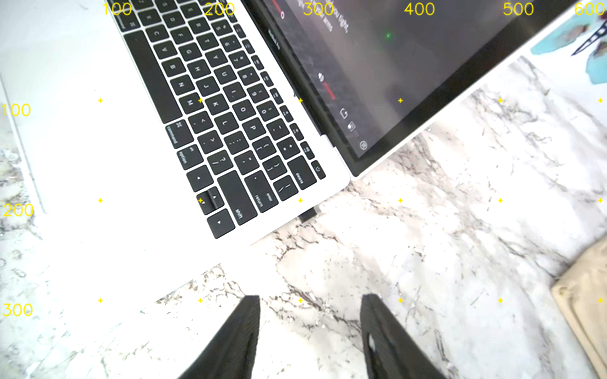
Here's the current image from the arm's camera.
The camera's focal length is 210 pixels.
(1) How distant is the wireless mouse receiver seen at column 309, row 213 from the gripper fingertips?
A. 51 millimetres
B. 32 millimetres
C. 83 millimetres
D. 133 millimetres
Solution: C
